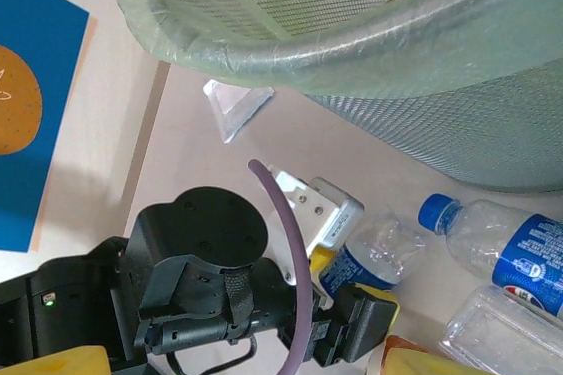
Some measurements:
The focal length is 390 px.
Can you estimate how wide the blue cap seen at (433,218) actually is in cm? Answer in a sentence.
My estimate is 2.4 cm.
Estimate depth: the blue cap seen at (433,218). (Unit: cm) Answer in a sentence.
I'd estimate 31.0 cm.
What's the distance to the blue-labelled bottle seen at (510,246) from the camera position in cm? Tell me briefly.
Roughly 25.5 cm from the viewpoint.
